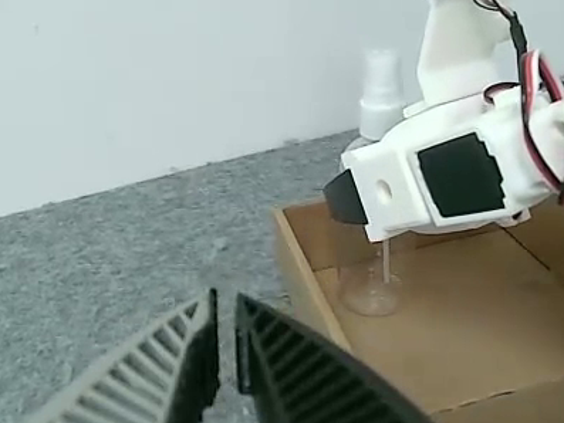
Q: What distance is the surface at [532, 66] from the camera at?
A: 19.2 centimetres
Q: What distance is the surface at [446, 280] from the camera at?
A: 38.4 centimetres
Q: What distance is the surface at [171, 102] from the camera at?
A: 50.0 centimetres
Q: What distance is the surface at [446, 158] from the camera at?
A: 21.0 centimetres
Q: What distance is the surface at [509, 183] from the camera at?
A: 19.6 centimetres
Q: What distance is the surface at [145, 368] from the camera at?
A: 10.4 centimetres
